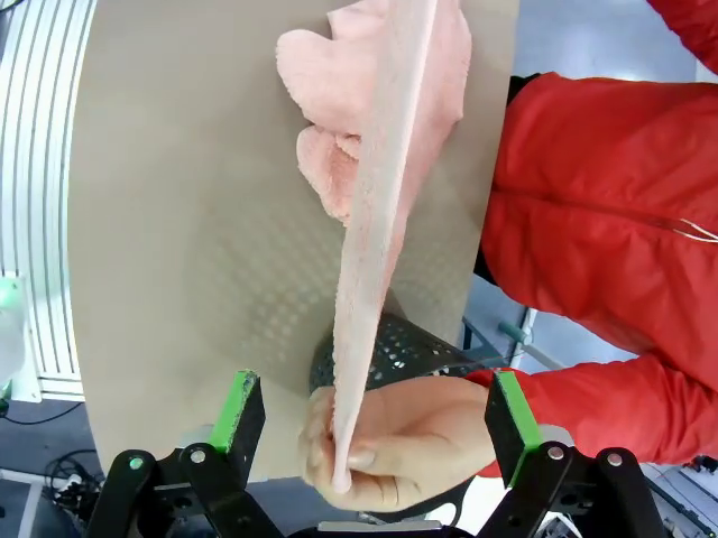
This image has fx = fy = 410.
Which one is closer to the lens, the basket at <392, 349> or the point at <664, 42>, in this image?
basket at <392, 349>
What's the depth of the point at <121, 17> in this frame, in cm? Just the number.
34.9
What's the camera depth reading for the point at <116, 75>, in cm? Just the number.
37.3
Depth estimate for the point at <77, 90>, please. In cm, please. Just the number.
35.9
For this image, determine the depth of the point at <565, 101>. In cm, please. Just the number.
50.4
